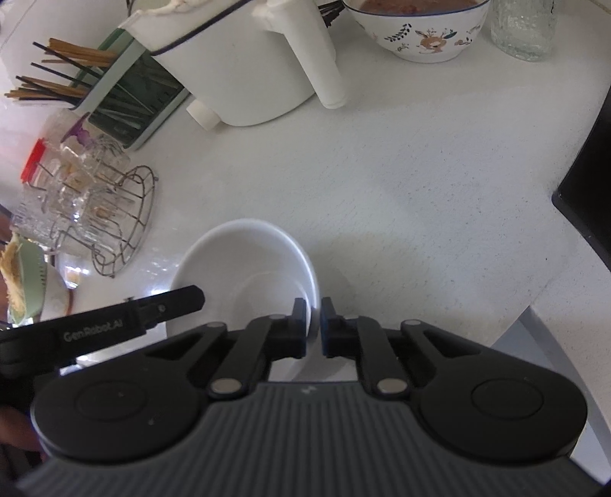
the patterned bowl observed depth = 17 centimeters
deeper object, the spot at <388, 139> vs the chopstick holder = the chopstick holder
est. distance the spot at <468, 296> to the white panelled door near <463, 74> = not in this picture
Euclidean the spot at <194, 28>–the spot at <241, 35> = 4 centimeters
